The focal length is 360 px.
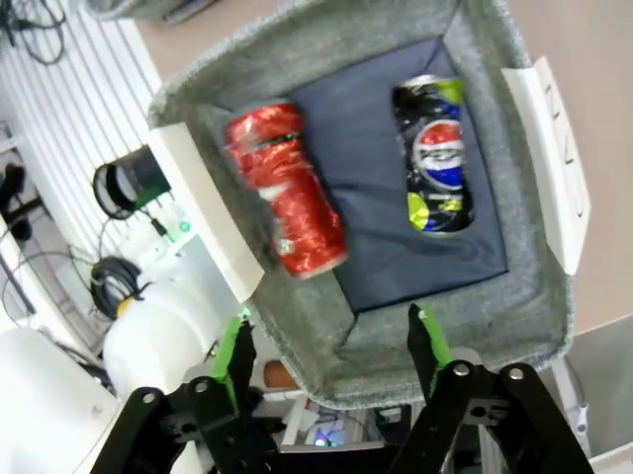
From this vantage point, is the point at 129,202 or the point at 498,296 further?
the point at 129,202

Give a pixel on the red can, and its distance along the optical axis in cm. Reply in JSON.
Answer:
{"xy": [287, 188], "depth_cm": 25.0}

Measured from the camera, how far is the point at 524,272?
282 millimetres

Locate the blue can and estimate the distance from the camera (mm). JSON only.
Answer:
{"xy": [435, 158], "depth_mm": 226}

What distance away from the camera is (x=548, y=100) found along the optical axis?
0.16m

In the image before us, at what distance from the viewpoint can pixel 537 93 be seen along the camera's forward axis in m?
0.15

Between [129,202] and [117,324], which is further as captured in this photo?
[129,202]

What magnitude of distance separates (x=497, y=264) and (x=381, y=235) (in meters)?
0.11

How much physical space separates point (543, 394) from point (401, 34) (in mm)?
234

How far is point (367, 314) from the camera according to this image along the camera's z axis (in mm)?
343

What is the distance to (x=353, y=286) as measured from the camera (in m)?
0.34

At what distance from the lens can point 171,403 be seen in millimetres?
97

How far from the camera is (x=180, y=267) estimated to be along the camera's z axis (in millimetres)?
419

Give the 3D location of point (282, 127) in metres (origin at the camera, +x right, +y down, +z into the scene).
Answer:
(-0.024, -0.079, 0.237)

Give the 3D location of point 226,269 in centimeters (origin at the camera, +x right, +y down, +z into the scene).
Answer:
(-6.2, 1.7, 24.2)

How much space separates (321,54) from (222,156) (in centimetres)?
11.0

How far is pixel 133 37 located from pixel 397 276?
476 millimetres

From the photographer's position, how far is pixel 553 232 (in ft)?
0.64

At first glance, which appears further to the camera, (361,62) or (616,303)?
(616,303)
